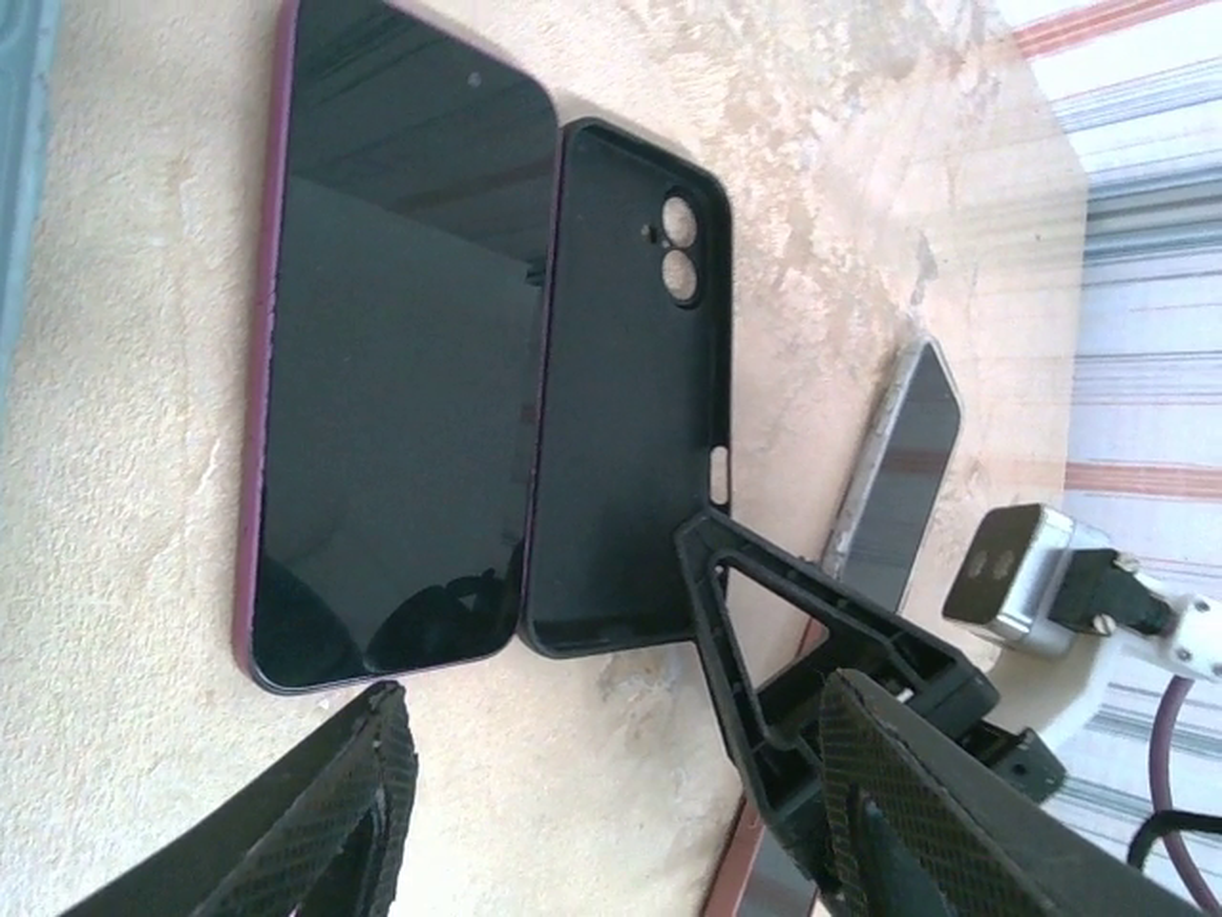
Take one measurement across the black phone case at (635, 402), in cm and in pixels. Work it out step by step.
True size ~ 15.4 cm
Endpoints: (614, 650), (658, 147)
Size in pixels = sqrt((658 - 614)**2 + (650 - 147)**2) = 505 px
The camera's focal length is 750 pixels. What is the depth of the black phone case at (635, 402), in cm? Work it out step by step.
Depth = focal length * true size / size in pixels = 750 * 15.4 / 505 = 22.9 cm
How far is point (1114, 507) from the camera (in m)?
0.704
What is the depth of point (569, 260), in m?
0.206
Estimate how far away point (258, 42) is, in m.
0.147
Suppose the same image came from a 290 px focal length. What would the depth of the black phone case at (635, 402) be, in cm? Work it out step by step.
Depth = focal length * true size / size in pixels = 290 * 15.4 / 505 = 8.8 cm
